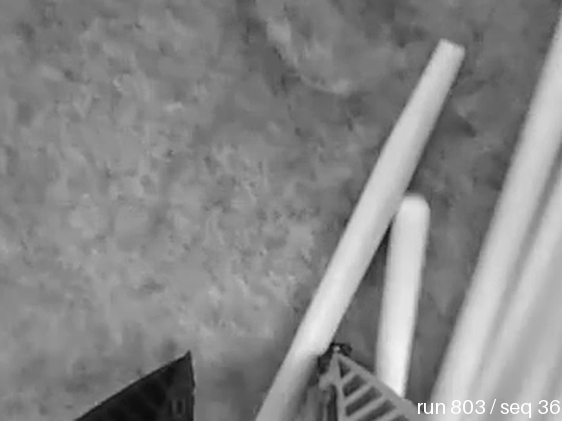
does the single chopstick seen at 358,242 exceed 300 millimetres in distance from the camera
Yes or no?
No.
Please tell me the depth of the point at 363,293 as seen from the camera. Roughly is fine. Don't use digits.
One hundred eighteen millimetres.
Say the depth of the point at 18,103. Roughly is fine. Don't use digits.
One hundred eight millimetres.
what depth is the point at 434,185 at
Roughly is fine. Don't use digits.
One hundred twelve millimetres.
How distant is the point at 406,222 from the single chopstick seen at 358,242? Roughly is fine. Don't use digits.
Eight millimetres.
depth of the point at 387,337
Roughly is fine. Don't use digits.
One hundred nineteen millimetres.
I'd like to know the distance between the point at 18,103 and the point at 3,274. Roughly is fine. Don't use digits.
Twenty-nine millimetres.
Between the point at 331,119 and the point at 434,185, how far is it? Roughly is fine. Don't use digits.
Nineteen millimetres.
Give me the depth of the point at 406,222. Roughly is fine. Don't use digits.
One hundred twelve millimetres.
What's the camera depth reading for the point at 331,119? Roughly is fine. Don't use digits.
One hundred eight millimetres.
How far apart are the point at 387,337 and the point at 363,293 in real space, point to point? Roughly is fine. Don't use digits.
Nine millimetres.
